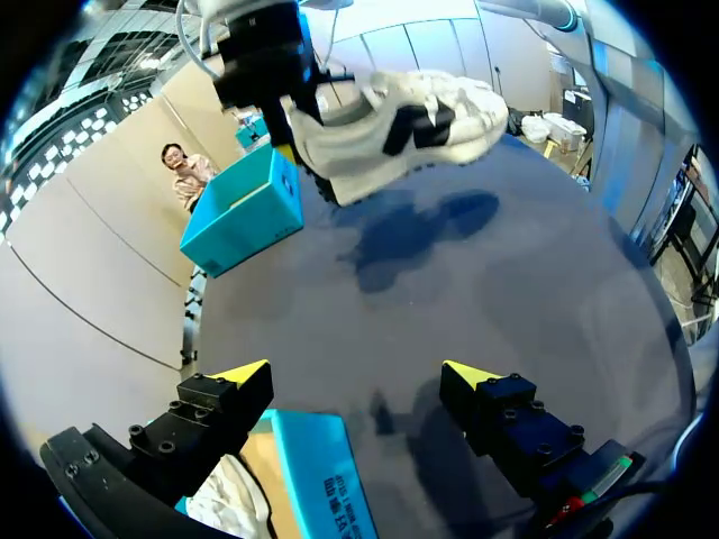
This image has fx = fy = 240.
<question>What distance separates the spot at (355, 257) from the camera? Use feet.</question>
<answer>1.4 feet</answer>
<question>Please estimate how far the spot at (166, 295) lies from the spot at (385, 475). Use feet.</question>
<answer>7.0 feet</answer>
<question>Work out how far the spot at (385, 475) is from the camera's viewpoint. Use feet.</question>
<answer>0.7 feet</answer>
